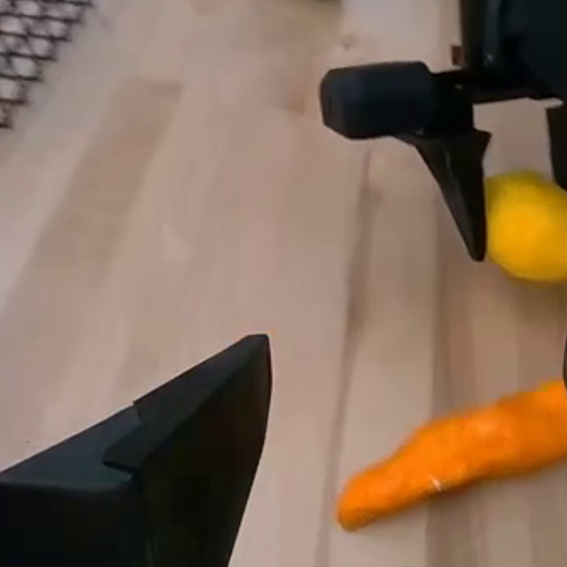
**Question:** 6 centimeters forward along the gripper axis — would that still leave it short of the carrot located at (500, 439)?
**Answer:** yes

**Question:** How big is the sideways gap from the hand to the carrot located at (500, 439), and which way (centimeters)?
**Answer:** 4.8 centimeters to the right

